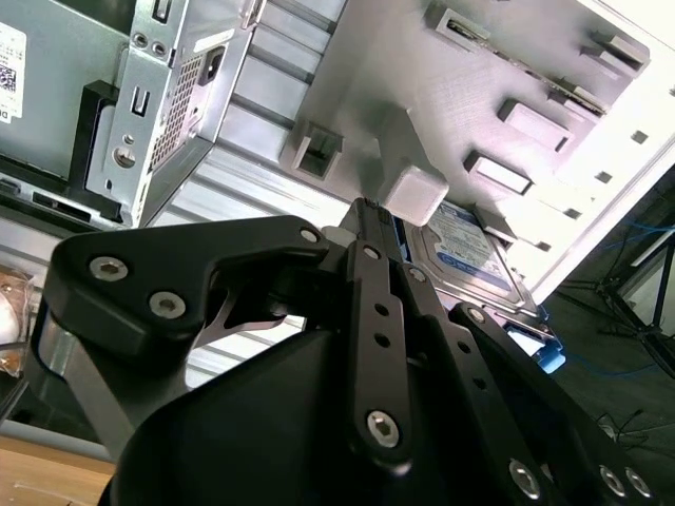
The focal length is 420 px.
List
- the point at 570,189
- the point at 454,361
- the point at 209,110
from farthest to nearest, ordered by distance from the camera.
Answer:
the point at 570,189, the point at 209,110, the point at 454,361

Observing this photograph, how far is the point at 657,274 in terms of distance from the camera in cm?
123.6

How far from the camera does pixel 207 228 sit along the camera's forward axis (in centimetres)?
9.9

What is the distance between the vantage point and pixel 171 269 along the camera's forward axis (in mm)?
82

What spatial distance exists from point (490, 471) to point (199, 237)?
73 millimetres

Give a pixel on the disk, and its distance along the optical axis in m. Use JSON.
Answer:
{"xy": [464, 248], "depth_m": 0.295}

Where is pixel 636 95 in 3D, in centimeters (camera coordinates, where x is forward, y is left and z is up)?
(32.4, -23.6, 12.2)

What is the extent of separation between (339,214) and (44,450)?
0.84 metres

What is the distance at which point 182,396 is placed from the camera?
6.4cm

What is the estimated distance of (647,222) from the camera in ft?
4.22

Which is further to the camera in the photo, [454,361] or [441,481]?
[454,361]

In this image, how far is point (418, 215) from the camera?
8.76 inches

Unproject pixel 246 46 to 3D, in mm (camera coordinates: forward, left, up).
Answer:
(304, 66, 149)

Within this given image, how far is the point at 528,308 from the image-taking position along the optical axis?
0.27 metres

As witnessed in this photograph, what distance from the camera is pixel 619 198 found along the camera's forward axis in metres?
0.37

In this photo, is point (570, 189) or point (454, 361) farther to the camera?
point (570, 189)

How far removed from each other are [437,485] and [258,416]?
30 mm

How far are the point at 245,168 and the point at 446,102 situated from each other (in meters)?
0.18
